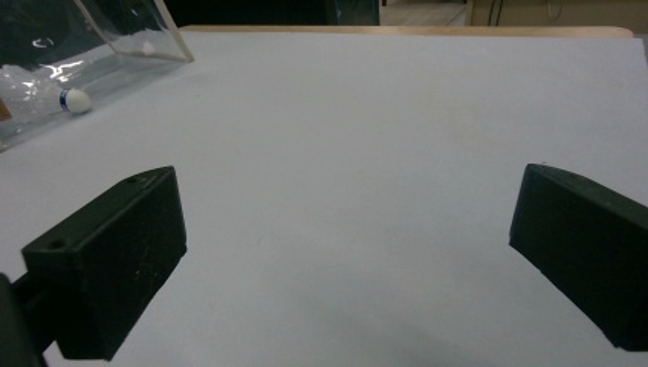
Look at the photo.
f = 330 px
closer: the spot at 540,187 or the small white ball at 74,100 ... The spot at 540,187.
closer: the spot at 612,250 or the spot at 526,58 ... The spot at 612,250.
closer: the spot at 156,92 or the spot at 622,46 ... The spot at 622,46.
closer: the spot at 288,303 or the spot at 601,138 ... The spot at 288,303.
